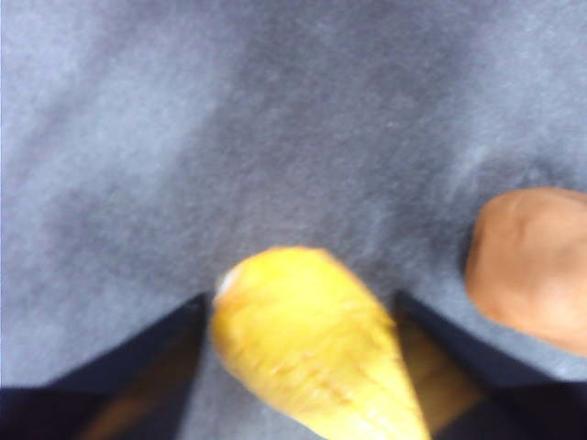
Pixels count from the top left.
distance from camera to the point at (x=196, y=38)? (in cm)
The camera is 13.8 cm from the point at (x=196, y=38).
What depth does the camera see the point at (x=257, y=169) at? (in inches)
About 5.8 in.
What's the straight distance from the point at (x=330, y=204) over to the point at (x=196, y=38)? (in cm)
7.4 cm or so.
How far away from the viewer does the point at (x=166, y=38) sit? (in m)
Approximately 0.134 m.
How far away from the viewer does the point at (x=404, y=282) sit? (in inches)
Its depth is about 6.8 in.
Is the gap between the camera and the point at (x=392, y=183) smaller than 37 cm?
yep
